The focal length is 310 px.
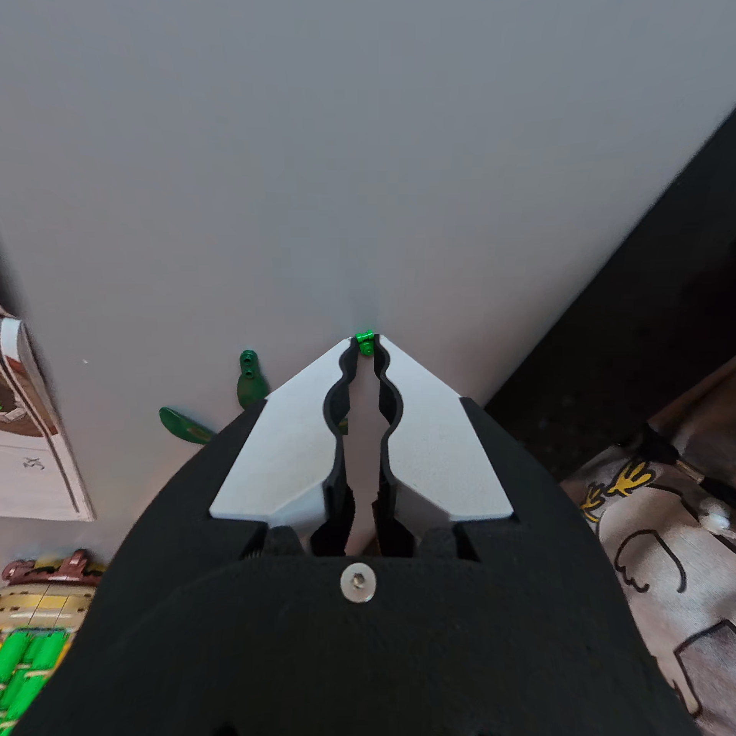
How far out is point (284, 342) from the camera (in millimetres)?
152

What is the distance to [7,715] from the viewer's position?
222mm

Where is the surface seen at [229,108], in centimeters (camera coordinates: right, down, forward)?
(-4.2, -7.9, 9.4)

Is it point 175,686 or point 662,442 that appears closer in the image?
point 175,686

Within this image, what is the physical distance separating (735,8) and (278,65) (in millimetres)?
134

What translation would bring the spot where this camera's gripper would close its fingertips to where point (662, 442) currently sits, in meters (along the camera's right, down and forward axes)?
(0.204, 0.066, 0.060)

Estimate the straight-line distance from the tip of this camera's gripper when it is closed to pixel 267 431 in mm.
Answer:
80

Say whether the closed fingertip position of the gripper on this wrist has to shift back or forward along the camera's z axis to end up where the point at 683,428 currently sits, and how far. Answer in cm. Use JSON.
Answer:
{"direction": "forward", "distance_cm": 5.7}

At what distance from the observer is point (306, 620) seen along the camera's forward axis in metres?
0.05

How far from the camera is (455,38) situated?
3.49 inches

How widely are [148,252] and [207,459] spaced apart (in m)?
0.09

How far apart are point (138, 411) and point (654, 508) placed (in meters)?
0.35

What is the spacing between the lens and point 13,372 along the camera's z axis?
13.9 centimetres

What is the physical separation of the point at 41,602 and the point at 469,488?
1.193ft

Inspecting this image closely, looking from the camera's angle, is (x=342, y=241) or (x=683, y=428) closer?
(x=342, y=241)

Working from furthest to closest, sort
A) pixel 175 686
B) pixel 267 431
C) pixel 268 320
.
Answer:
pixel 268 320
pixel 267 431
pixel 175 686

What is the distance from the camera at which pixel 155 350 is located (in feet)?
0.48

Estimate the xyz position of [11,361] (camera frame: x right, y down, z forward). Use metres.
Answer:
(-0.156, -0.003, 0.135)

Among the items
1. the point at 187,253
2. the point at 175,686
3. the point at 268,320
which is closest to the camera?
the point at 175,686

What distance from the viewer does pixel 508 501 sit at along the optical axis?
0.07 meters

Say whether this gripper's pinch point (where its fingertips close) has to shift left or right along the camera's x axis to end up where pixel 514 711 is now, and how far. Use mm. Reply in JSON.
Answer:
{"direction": "right", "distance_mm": 19}

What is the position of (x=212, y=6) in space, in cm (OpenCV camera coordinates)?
(-4.0, -9.4, 8.0)

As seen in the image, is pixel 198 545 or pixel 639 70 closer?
pixel 198 545

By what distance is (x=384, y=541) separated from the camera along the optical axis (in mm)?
308

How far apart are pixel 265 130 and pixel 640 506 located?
32.2 centimetres

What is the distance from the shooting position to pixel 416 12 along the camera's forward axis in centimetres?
8.5
